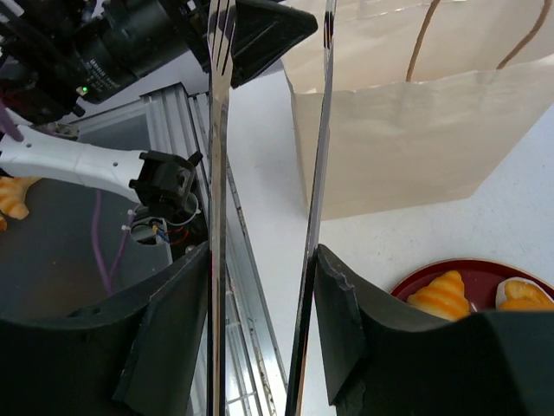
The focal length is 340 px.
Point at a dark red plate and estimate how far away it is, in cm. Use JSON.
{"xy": [481, 275], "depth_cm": 48.7}
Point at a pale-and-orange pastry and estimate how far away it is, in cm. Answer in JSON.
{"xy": [441, 298], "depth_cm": 44.4}
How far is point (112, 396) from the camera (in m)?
0.065
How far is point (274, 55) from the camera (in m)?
0.276
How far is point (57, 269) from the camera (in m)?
0.598
